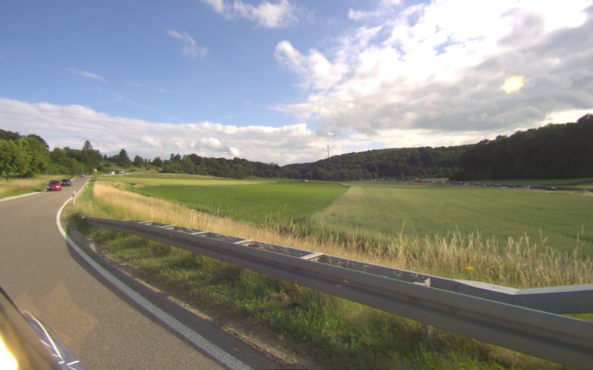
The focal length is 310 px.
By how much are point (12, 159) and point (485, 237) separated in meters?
93.9

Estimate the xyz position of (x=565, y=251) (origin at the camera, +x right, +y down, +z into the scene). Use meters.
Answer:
(19.05, 4.58, 21.42)

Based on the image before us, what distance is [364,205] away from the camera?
49.1 m

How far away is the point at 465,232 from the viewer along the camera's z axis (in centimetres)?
2895

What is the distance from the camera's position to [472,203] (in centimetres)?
7704

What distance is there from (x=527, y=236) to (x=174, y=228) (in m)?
30.8

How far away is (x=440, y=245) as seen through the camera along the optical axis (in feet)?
69.4

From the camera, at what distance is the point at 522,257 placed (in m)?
20.3

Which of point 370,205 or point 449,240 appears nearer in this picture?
point 449,240

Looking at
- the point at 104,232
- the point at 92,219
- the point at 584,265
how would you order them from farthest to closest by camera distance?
the point at 584,265, the point at 92,219, the point at 104,232

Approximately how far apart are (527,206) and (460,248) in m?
59.1

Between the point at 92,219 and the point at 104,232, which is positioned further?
the point at 92,219

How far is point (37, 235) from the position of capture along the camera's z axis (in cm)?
1044

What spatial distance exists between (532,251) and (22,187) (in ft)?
238

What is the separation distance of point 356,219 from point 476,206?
51.3 meters

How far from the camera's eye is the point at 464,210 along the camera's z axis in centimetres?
5937

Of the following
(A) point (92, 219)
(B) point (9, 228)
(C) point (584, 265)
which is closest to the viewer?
(A) point (92, 219)

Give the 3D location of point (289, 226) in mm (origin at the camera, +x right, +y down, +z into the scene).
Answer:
(-213, 3357, 24780)

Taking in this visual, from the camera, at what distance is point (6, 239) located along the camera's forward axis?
9374mm

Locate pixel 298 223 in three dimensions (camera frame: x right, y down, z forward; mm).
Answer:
(558, 3345, 26692)

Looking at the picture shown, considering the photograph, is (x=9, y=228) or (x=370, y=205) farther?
(x=370, y=205)

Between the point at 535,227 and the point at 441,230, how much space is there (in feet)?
54.4

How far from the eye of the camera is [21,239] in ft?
30.8
